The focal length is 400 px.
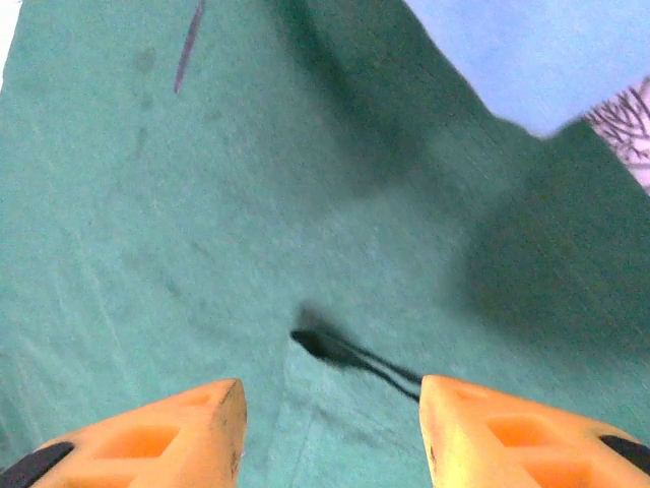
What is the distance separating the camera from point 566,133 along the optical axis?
88mm

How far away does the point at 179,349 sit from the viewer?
0.199 m

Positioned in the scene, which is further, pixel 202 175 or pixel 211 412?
pixel 202 175

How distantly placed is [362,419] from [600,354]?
0.081 meters

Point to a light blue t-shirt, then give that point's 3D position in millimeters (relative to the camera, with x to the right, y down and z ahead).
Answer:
(547,51), at (33, -29, 58)

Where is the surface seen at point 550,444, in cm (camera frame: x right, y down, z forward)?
(3.7, 3.3, 6.5)

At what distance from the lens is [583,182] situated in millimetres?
89

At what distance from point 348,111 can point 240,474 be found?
0.180 metres

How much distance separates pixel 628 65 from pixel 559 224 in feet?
0.137

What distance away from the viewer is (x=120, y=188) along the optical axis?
19.4 cm

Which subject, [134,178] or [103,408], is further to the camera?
[103,408]

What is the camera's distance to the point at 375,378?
0.135m

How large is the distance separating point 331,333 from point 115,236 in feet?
0.445

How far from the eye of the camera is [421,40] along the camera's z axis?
10.0 centimetres

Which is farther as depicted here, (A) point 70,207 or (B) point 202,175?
(A) point 70,207

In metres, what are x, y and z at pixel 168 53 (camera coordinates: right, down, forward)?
(-0.062, -0.074, 0.152)

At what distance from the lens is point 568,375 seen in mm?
100

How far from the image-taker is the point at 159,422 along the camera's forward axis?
0.232 ft
